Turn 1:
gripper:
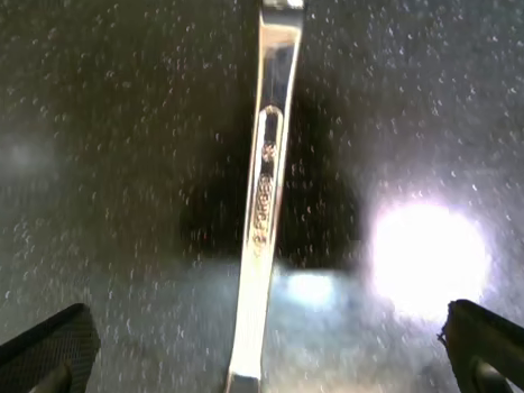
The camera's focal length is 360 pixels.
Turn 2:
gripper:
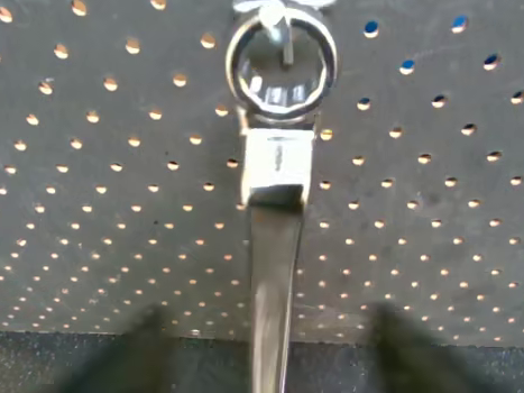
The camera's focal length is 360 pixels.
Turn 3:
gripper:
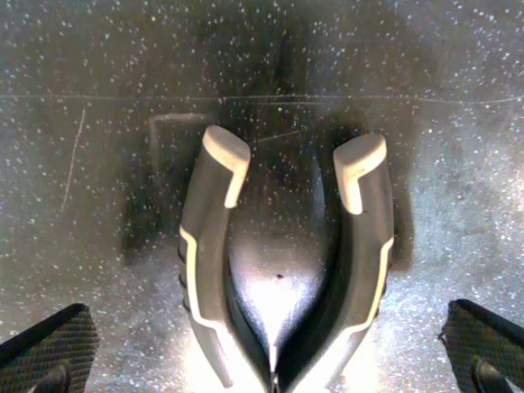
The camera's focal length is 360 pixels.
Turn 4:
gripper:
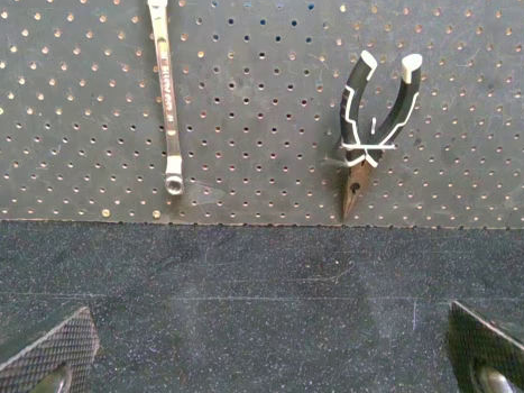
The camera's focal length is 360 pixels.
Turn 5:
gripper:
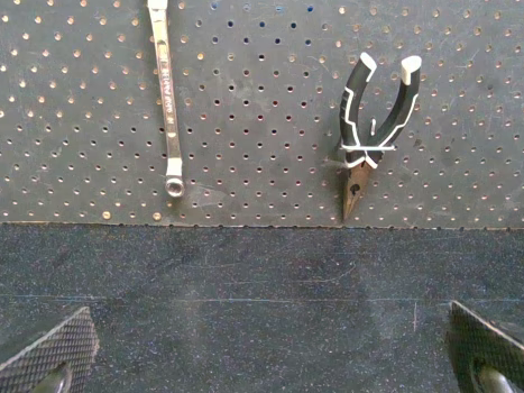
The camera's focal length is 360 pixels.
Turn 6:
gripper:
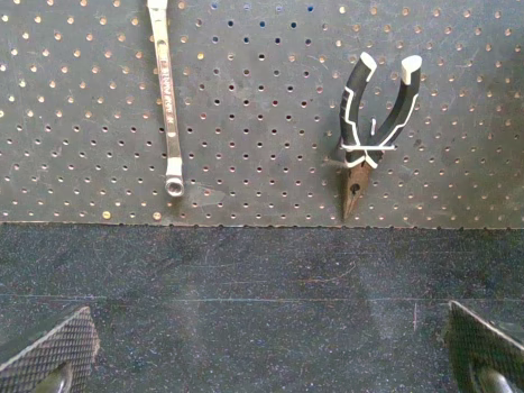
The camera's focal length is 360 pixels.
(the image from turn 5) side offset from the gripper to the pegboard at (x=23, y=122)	9.2 inches left.
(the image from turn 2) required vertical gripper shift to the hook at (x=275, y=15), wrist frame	2.9 inches up.
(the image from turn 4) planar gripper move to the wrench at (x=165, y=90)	3.8 inches left, 0.5 inches up.
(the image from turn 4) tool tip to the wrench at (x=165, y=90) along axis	9.3 inches.
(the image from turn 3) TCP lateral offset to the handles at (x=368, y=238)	1.0 inches right.
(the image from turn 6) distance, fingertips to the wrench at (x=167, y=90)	10.0 inches.
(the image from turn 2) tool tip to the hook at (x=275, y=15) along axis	1.9 inches.
